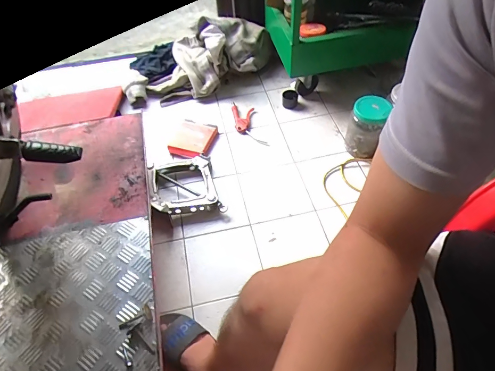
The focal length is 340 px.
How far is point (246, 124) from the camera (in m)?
1.232
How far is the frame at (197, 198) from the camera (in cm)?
107.4
